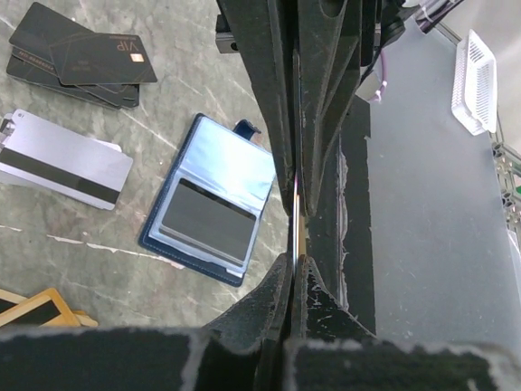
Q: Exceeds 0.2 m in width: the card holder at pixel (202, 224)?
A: Nope.
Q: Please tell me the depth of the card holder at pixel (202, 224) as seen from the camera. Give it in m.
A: 0.365
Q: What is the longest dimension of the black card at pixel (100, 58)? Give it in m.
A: 0.082
